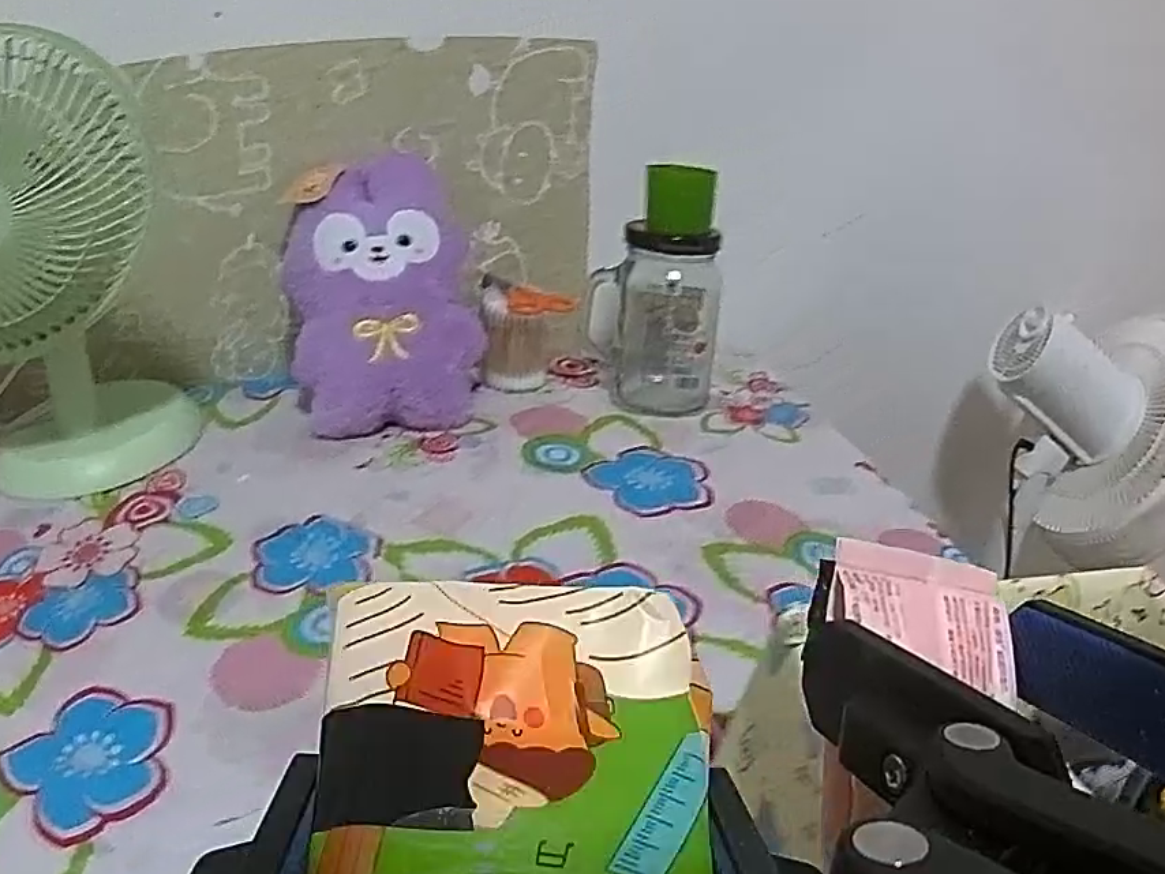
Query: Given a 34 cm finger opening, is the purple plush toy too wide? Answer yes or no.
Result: No.
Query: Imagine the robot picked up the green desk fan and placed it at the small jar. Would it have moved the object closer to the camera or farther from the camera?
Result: Farther.
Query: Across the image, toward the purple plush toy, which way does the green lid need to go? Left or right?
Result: Left.
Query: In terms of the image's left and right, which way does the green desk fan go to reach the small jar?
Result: Right.
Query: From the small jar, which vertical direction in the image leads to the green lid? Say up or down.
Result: Up.
